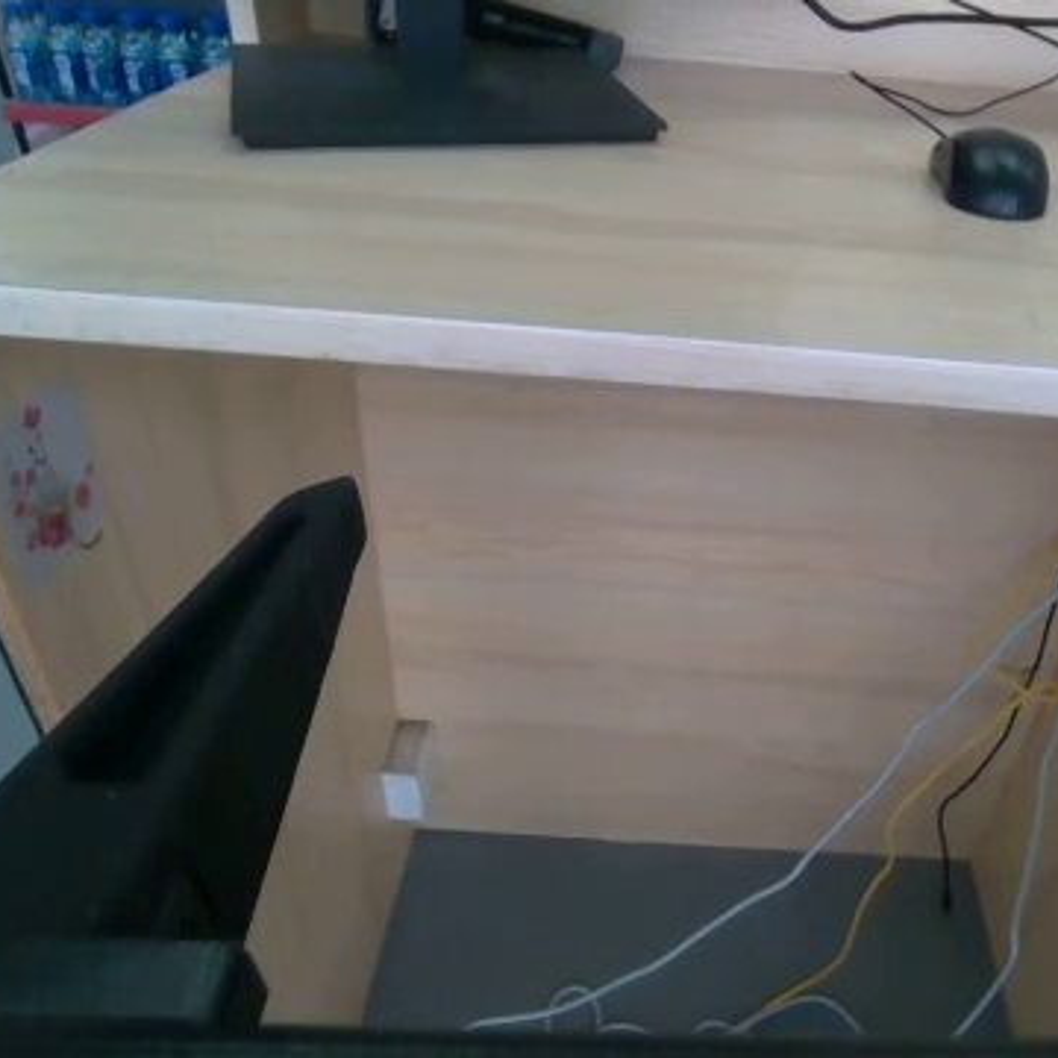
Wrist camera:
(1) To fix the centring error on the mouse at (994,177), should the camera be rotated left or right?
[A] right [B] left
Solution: A
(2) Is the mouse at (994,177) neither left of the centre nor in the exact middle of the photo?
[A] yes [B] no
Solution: A
